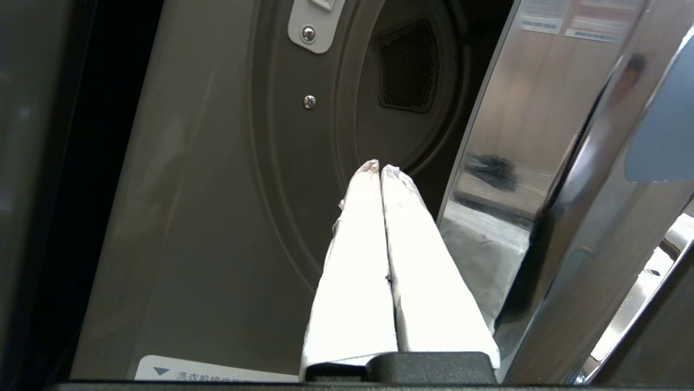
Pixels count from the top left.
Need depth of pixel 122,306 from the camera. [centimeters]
24.7 centimeters.
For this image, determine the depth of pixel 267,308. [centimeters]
28.6 centimeters.
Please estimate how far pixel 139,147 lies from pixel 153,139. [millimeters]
10 millimeters.
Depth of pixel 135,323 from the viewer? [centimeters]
25.4 centimeters.
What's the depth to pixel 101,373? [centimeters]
26.5 centimeters.
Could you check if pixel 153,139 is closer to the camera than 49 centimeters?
Yes.
